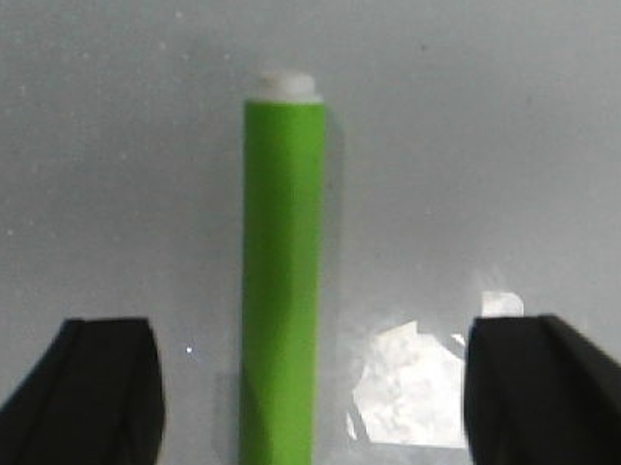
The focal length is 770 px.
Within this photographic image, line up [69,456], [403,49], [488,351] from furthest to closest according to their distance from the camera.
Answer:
[403,49], [488,351], [69,456]

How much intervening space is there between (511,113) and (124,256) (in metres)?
0.086

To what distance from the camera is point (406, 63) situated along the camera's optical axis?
0.156m

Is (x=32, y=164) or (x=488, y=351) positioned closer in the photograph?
(x=488, y=351)

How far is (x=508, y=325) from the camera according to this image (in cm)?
10.9

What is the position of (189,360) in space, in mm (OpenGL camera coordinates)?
(-26, -27, -168)

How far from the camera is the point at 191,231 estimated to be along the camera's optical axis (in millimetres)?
163

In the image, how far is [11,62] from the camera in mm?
155

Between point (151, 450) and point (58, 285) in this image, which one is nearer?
point (151, 450)

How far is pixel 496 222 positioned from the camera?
0.163 metres

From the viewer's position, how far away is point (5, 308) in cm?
16.5

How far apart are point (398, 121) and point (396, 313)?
4.1 centimetres

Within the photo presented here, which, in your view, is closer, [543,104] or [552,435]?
[552,435]

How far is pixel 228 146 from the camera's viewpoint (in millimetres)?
159

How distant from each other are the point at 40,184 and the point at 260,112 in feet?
0.165

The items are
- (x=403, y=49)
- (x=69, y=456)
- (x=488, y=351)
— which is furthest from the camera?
(x=403, y=49)

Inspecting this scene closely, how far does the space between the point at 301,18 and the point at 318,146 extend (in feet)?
0.090

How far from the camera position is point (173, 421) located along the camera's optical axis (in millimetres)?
171

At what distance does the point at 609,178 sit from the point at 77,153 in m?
0.110

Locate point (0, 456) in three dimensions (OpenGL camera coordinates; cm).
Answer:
(-3.2, -2.3, -8.3)

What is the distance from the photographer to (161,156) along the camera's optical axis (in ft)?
0.523

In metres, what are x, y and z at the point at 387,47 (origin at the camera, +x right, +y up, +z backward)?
(0.016, 0.038, -0.156)

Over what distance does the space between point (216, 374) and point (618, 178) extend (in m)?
0.094
